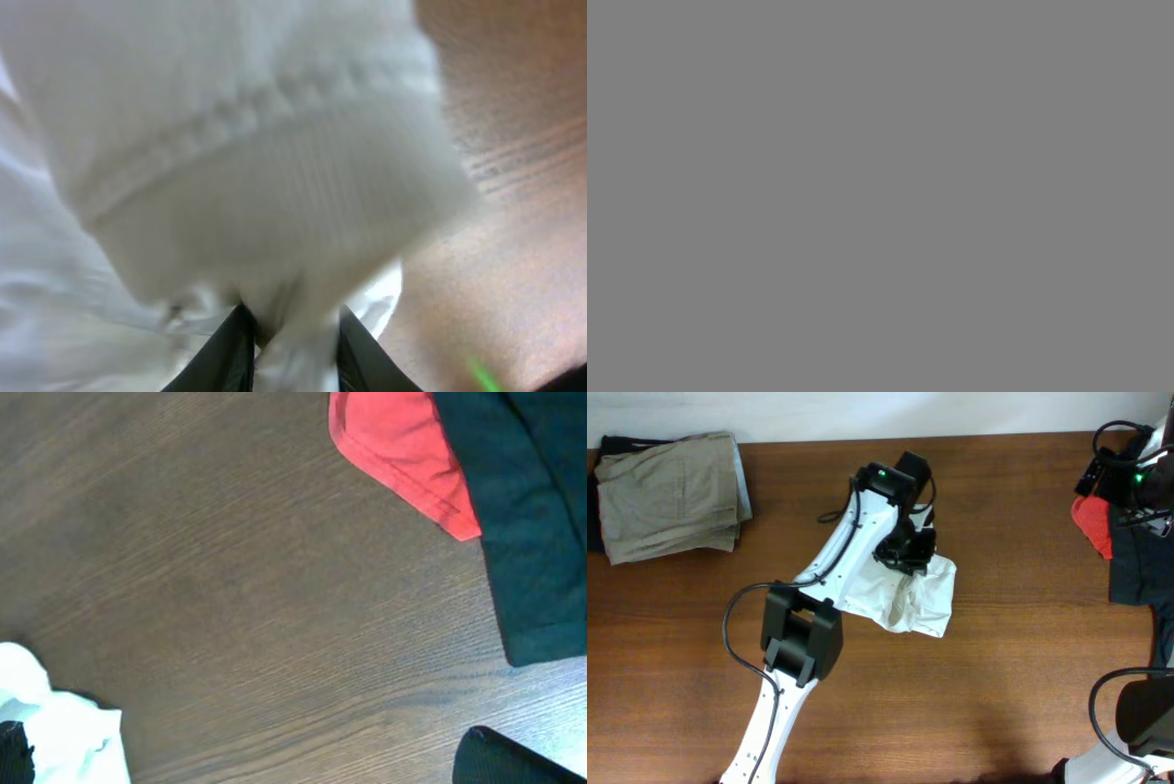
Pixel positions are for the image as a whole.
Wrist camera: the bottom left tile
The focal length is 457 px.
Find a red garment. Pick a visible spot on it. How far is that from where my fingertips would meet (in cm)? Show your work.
Where the fingertips would meet: pixel (242, 747), depth ~ 9.5 cm
Red garment: pixel (402, 433), depth ~ 32.8 cm
Ahead = object depth - fingertip depth = 32.8 - 9.5 = 23.3 cm
Right of the fingertips ~ 11.5 cm
Down from the fingertips ~ -14.1 cm
Distance = sqrt(ahead**2 + right**2 + down**2) = sqrt(23.3**2 + 11.5**2 + (-14.1)**2) = 29.6 cm
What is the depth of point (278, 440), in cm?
35.6
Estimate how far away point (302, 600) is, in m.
0.351
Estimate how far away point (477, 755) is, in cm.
8.7
